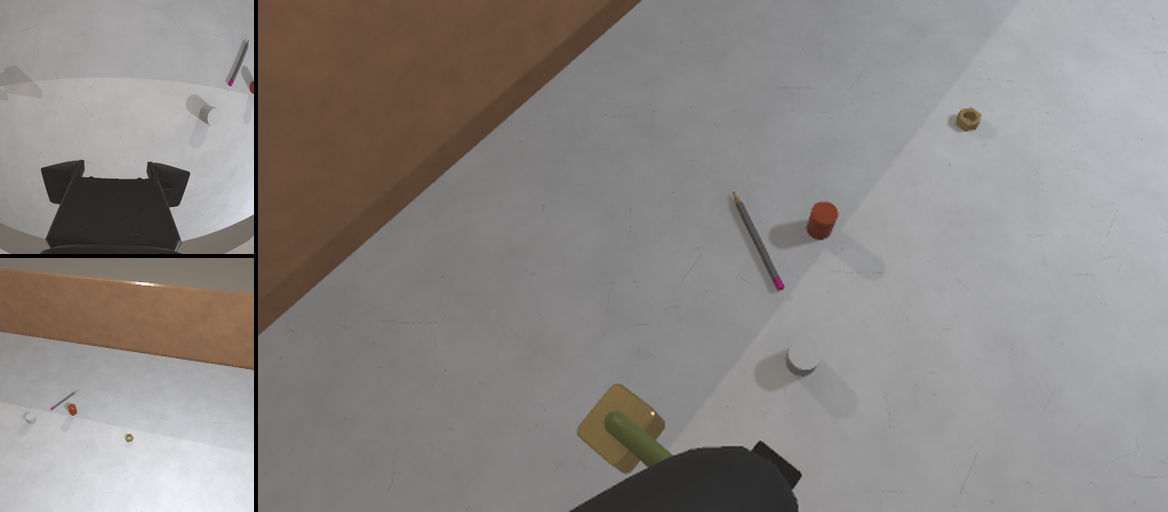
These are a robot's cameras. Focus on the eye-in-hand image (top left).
* **the cap located at 210,115 observed depth:** 22.4 cm.
* **the cap located at 210,115 distance from the pencil located at 239,65:** 14.0 cm.
* **the pencil located at 239,65 depth estimate:** 21.7 cm.
* **nearer to lens (point 130,49 / point 137,161):** Point 130,49.
* **camera-to-point 37,216 distance:** 32.6 cm.
